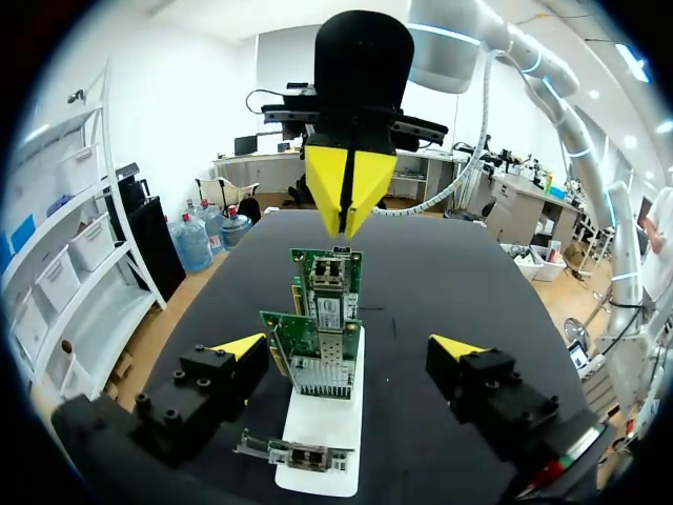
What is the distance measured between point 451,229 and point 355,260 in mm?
475

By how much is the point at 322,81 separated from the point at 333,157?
0.250 ft

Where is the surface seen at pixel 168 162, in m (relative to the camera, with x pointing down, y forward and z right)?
(-0.911, 1.466, -1.714)

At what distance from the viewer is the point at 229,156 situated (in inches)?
86.77

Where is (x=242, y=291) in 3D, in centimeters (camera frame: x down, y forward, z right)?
(6.2, 35.7, -18.4)

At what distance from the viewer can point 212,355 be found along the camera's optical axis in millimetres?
68

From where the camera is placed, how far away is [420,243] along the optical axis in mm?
501

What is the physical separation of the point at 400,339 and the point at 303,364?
0.17 meters

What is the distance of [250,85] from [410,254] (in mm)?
3253

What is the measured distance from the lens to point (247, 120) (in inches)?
97.13

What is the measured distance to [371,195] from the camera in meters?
0.10

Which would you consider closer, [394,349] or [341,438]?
[341,438]

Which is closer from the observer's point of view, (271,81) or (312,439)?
(312,439)

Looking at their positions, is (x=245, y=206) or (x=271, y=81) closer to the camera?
(x=245, y=206)

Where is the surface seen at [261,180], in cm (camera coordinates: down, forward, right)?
(-111.8, 292.1, -124.5)

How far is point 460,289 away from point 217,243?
6.261ft

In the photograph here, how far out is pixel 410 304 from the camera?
13.58 inches

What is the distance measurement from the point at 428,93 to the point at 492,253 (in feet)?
8.75

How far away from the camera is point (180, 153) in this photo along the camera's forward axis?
158.8cm

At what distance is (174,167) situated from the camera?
1556 mm

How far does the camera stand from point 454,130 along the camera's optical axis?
227.7 centimetres

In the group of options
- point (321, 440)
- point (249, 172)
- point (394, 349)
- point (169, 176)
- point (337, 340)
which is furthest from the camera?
point (249, 172)

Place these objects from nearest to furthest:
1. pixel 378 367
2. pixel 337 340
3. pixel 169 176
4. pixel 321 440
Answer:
pixel 337 340 → pixel 321 440 → pixel 378 367 → pixel 169 176
